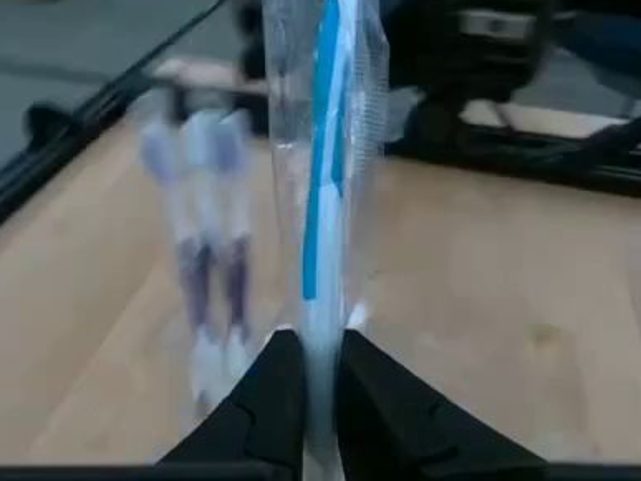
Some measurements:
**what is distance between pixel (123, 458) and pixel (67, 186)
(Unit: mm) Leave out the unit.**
300

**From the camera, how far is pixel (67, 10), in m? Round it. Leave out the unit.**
3.35

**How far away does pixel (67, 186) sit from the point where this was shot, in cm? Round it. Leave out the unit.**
50

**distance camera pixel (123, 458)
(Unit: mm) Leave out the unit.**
304

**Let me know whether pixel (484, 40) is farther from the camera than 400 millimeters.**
No

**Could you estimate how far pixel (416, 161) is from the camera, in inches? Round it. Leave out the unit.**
23

